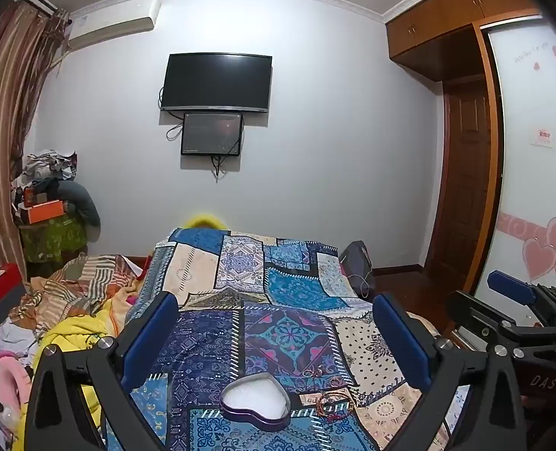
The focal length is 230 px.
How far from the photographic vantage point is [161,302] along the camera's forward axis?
9.7 cm

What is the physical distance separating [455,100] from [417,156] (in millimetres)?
748

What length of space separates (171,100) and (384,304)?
1643mm

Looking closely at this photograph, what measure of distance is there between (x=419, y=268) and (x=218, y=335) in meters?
2.382

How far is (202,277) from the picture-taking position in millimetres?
739

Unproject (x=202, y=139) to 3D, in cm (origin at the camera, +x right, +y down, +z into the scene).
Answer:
(-49.0, -56.4, 138.3)

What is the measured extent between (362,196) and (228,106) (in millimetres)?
1233

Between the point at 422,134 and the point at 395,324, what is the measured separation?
2.333 metres

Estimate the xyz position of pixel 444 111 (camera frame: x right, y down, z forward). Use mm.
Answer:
(1646, -1134, 1649)

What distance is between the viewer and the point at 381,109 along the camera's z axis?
1.639 metres

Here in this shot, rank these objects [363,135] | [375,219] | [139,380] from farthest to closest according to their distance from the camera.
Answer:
[375,219] > [363,135] > [139,380]

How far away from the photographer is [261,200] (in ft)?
5.432

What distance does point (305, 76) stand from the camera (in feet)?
4.793

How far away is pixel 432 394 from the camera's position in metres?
0.043

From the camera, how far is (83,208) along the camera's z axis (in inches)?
47.65

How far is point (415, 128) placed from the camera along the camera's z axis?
5.733 ft

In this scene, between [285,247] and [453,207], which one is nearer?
[285,247]

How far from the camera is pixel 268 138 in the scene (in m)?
1.543

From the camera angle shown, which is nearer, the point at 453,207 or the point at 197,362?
the point at 197,362

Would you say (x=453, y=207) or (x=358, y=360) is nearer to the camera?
(x=358, y=360)

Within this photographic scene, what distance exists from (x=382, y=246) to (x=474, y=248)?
89.5 cm

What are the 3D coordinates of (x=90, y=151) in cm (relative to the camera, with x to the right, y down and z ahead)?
(-141.2, -56.9, 126.6)

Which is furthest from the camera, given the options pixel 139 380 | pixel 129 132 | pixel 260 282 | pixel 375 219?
pixel 375 219
